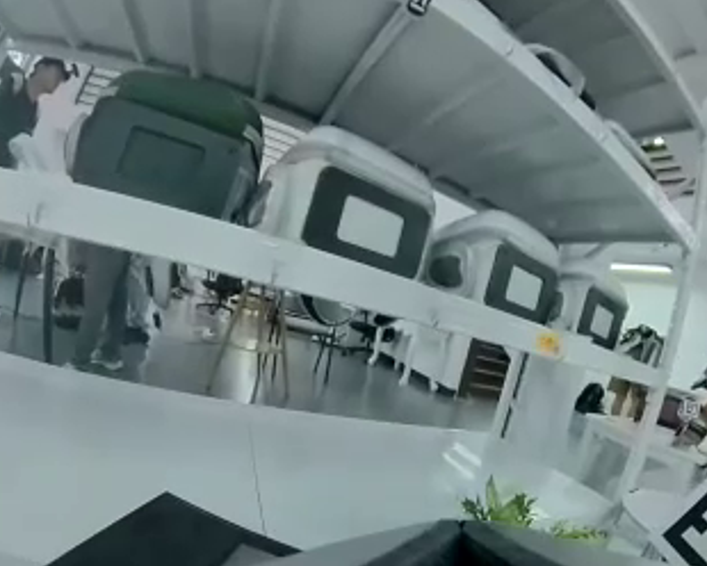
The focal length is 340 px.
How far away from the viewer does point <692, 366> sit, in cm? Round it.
281 centimetres
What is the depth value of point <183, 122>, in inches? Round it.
21 inches
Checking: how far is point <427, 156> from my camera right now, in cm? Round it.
99 centimetres
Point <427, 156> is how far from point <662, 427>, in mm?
1683 millimetres
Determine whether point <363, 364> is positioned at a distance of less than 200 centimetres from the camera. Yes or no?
no
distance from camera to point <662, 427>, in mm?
1133 millimetres
